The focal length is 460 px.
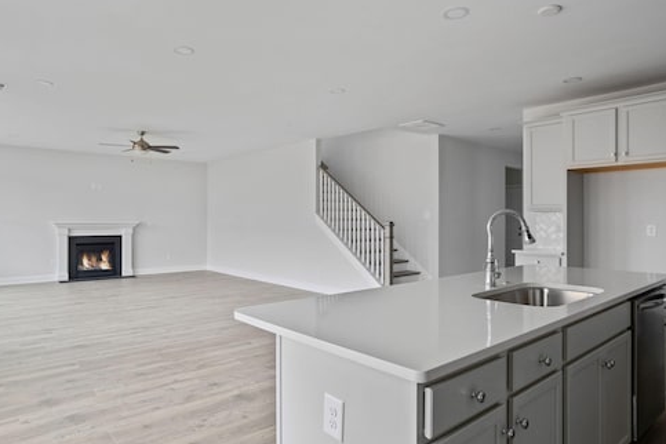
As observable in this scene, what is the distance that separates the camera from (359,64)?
3.83 metres

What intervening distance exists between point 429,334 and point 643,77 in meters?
4.07

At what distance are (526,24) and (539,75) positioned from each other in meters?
1.24

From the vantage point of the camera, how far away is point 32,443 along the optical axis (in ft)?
8.16

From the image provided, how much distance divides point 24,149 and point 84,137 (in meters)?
2.04

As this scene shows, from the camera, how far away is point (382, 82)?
4.36 m

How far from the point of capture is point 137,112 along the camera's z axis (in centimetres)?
563

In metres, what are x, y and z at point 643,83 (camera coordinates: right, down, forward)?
(2.94, -1.32, 4.41)

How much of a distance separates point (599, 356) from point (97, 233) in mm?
9296

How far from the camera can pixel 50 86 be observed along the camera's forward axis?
444cm

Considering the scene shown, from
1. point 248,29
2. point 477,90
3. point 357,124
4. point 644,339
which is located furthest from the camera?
point 357,124

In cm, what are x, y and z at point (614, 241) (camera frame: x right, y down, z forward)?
(298, 21, 496)

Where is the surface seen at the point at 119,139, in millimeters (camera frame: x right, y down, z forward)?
(-3645, -1399, 7609)

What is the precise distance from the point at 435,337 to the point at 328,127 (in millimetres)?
5337

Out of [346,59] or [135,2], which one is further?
[346,59]

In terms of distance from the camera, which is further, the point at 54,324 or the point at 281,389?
the point at 54,324

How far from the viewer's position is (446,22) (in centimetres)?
301

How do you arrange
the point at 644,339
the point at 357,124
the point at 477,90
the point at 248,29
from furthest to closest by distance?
the point at 357,124 → the point at 477,90 → the point at 248,29 → the point at 644,339

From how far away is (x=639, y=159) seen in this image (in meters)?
4.26

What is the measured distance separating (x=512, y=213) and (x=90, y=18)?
9.60 feet

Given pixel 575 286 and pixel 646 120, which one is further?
pixel 646 120

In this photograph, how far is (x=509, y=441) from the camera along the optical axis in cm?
152

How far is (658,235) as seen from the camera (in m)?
4.68
